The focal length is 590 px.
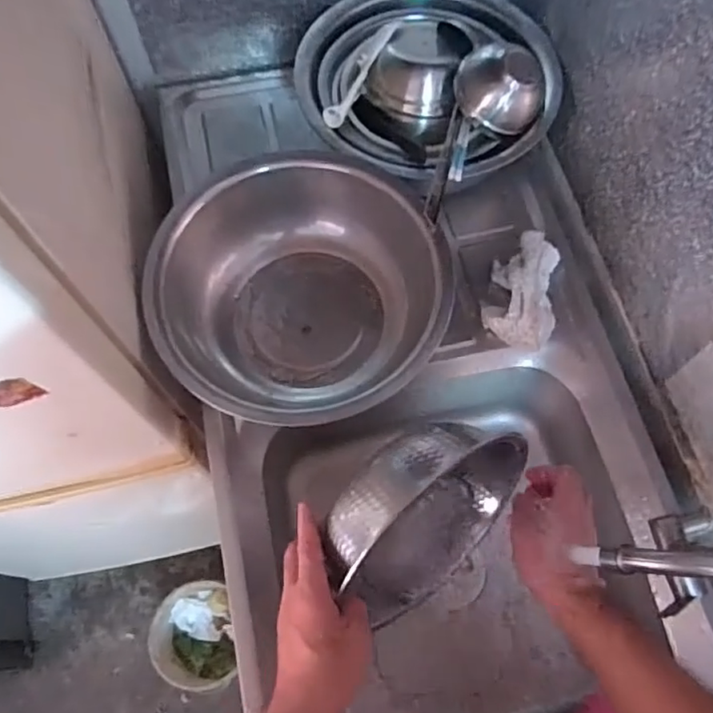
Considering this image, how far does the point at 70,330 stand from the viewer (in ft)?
1.56

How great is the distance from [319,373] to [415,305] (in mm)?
143

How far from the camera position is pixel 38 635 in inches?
53.43

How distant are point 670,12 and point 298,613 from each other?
25.31 inches

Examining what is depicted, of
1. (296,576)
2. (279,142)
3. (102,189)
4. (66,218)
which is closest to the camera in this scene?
(296,576)

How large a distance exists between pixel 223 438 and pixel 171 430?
0.198 ft

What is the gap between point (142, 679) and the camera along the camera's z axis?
131.1cm

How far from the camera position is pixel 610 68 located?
696 millimetres

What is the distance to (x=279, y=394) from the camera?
702mm

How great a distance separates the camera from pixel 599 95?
0.73 meters

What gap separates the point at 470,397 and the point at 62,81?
0.56 metres

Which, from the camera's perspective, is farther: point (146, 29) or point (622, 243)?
point (146, 29)

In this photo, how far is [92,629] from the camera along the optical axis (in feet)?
4.53

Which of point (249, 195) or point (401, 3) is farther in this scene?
point (401, 3)

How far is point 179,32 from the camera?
2.843 ft

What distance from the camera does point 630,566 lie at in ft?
1.35

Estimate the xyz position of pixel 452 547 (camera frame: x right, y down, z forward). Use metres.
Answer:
(0.104, 0.208, 0.620)

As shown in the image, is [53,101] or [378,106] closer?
[53,101]

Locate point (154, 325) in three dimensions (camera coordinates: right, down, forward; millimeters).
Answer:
(-218, -31, 653)

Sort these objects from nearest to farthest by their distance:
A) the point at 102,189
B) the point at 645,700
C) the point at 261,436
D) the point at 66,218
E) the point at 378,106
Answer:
the point at 645,700
the point at 66,218
the point at 102,189
the point at 261,436
the point at 378,106

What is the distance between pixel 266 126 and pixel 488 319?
433 millimetres

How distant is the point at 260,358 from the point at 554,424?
16.09 inches

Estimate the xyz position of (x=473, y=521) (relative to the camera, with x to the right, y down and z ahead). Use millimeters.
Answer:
(126, 180, 623)
